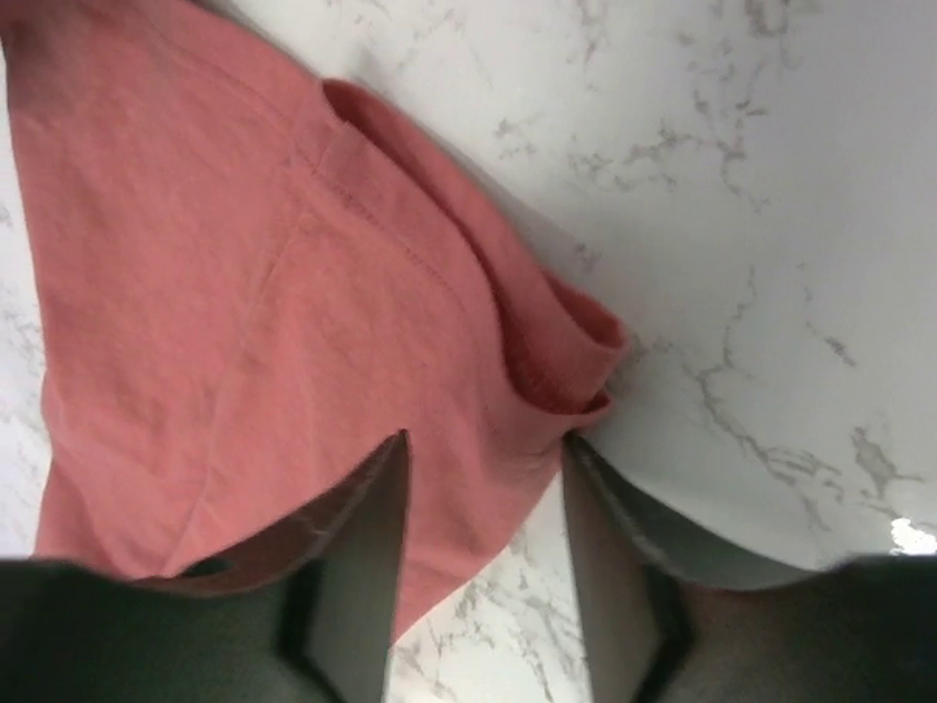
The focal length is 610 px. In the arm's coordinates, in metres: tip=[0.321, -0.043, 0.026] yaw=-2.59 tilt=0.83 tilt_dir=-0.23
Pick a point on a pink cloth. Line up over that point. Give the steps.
Pink cloth: pixel (281, 285)
Spot straight below the gripper: (504, 438)
Error right in the image ≈ -0.093 m
Error up in the image ≈ 0.029 m
Image right, in the arm's axes = (cos(yaw), sin(yaw)) = (cos(-2.59), sin(-2.59)) = (-0.852, -0.524)
Image up, in the arm's axes = (-sin(yaw), cos(yaw)) = (0.524, -0.852)
Move = error right · image right + error up · image up = -0.093 · (-0.852, -0.524) + 0.029 · (0.524, -0.852) = (0.094, 0.024) m
Goal = tip + move = (0.321, -0.043) + (0.094, 0.024) = (0.415, -0.019) m
Distance to move = √(0.094² + 0.024²) = 0.097 m
Lined up before moving (within 0.02 m)? 0.097 ≥ 0.02, so no
